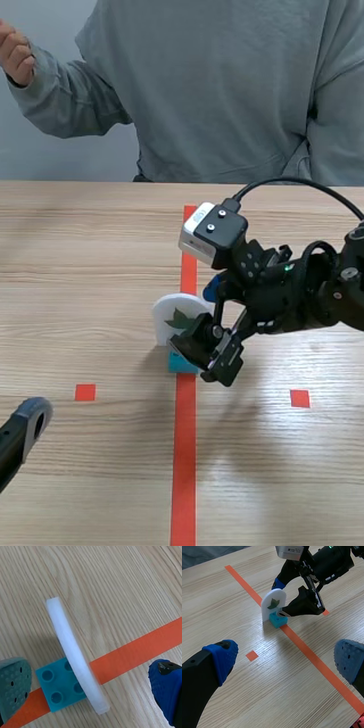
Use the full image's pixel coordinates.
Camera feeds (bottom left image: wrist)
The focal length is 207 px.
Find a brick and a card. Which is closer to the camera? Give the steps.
Brick: pixel (59, 688), depth ~ 14.0 cm
Card: pixel (75, 657), depth ~ 7.9 cm
Comparison: 7.9 < 14.0
Answer: card
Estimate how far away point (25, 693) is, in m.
0.12
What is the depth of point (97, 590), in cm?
18.0
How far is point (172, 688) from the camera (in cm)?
10.2
